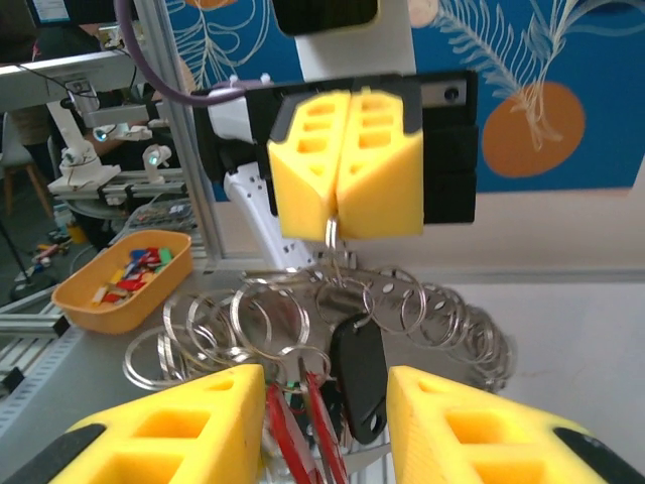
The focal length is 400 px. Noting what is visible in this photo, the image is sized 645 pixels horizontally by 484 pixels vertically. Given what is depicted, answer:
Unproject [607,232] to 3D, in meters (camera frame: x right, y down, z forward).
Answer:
(0.547, -0.018, 0.748)

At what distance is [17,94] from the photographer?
723 mm

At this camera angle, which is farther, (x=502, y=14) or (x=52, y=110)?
(x=52, y=110)

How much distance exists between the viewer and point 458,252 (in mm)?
805

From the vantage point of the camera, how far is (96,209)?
1235 millimetres

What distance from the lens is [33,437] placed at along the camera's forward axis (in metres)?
0.520

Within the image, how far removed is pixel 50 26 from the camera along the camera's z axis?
66.5 cm

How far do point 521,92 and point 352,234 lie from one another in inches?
25.38

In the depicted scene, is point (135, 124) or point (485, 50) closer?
point (485, 50)

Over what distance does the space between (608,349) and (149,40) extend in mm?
834

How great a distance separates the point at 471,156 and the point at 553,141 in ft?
1.988

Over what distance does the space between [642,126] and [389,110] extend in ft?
2.368

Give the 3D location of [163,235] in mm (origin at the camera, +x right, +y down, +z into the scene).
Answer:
(-326, -14, 823)

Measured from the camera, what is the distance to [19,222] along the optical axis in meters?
3.009

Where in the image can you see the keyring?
(331, 240)

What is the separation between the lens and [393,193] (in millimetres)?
115

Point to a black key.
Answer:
[359,379]

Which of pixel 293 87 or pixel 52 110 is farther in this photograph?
pixel 52 110

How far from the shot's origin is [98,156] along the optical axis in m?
1.234
